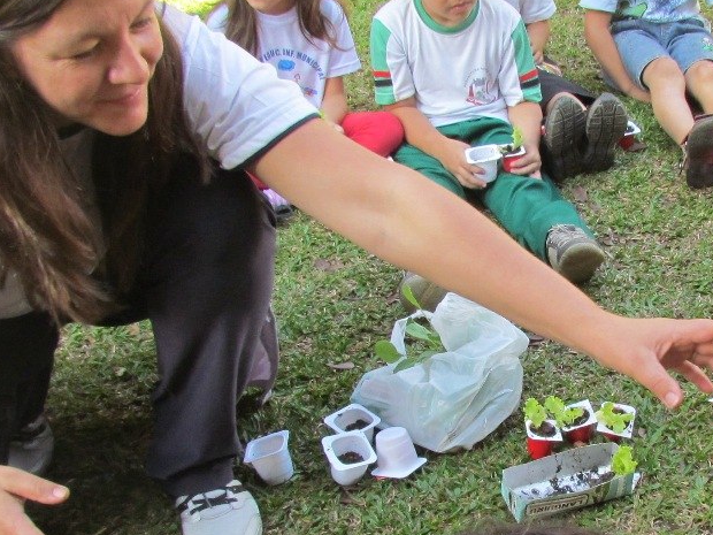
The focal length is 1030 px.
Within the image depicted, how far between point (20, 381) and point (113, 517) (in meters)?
0.47

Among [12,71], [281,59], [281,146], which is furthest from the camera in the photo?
[281,59]

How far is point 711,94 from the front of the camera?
4.54 metres

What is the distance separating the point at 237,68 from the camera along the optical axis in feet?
8.54

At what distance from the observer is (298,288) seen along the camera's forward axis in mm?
3992

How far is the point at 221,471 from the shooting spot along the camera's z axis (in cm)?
287

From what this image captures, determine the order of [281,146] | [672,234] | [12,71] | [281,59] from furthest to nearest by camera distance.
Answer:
[281,59]
[672,234]
[281,146]
[12,71]

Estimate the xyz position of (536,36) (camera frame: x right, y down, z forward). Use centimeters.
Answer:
(89, -112, 511)

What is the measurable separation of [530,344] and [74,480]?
1.48 meters

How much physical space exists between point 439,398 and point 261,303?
1.90 feet

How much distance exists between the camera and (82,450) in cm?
330

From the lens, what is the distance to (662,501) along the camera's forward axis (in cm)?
265

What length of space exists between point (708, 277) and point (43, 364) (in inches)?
87.3

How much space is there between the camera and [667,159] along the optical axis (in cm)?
450

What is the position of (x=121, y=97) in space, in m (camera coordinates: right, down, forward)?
(-0.45, -0.32, 2.18)

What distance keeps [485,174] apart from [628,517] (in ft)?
6.15

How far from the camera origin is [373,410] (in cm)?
318

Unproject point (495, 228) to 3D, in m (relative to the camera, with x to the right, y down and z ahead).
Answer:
(0.31, -0.09, 2.30)

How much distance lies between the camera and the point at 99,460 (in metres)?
3.24

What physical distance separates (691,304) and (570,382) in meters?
0.61

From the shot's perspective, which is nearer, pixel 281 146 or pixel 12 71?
pixel 12 71

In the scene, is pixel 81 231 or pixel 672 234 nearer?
pixel 81 231

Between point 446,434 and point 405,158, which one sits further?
point 405,158
